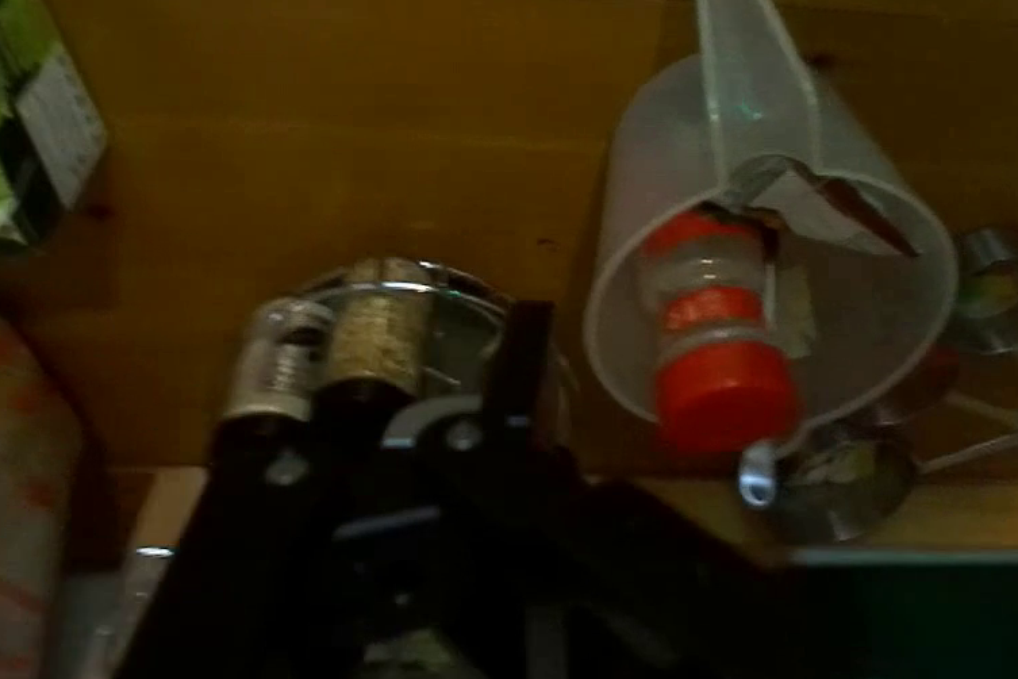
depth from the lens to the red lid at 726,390 35 centimeters.
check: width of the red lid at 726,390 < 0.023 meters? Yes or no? No.
